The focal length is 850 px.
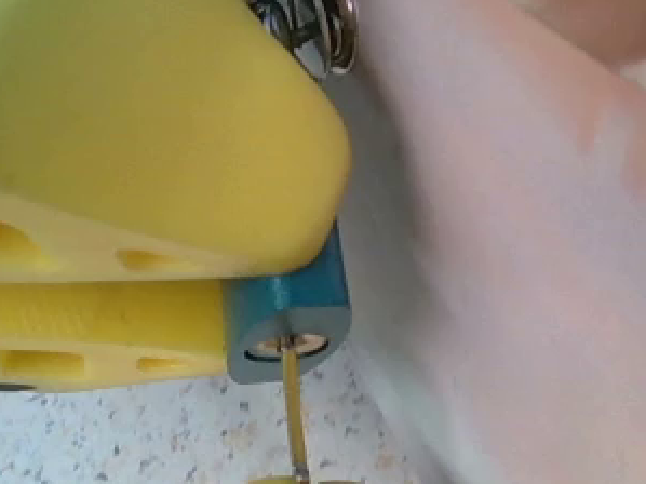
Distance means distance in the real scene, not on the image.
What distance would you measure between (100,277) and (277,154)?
1.9cm

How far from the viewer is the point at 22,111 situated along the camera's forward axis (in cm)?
6.1

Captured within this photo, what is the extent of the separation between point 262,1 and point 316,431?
0.132m

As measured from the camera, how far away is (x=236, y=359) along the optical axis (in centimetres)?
8.5

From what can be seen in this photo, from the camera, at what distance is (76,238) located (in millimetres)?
65

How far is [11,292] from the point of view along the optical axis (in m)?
0.082

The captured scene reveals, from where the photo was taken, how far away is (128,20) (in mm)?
67

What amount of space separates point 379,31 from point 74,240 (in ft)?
0.124

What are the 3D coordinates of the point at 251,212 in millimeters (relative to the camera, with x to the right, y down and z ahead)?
(-6, -3, 72)

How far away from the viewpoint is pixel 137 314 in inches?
3.33

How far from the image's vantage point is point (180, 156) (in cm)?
6.9

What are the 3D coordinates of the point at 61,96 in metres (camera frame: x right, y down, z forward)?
(-0.020, -0.011, 0.063)

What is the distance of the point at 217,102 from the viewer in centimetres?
7.1

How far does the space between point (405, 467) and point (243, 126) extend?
134mm

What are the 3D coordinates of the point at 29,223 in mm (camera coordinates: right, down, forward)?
(-22, -1, 63)

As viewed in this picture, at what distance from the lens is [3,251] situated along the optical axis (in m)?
0.068
